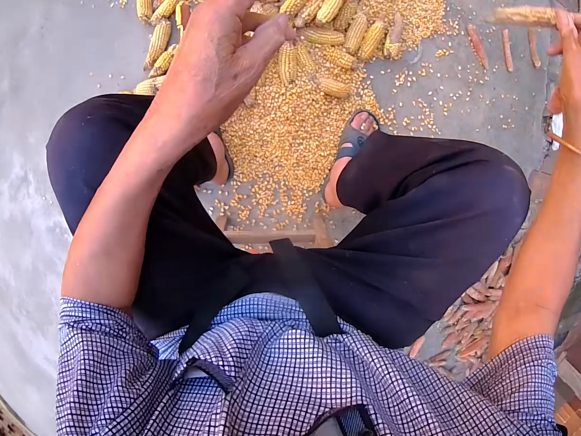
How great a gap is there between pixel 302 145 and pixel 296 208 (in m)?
0.163

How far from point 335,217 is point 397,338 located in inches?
16.75

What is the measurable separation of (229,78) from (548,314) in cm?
39.2

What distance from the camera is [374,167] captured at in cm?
50.6

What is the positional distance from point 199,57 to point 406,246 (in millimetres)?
308

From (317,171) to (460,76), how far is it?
1.575 feet

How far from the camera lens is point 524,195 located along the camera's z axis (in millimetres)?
270

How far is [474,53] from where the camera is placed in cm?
61.6

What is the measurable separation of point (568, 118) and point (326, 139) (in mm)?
560

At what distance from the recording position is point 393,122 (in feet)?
2.267

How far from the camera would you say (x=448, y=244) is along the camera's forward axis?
311mm

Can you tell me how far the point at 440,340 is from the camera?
1.015 m

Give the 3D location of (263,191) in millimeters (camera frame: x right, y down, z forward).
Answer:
(-68, -65, 747)

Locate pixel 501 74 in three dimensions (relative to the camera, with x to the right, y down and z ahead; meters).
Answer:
(0.614, -0.416, 0.640)

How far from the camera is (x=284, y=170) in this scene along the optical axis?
731 millimetres

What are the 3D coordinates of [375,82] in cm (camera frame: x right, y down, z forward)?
(20.1, -32.9, 65.3)

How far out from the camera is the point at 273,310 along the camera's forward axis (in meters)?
0.343

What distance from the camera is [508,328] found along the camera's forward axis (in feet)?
0.853
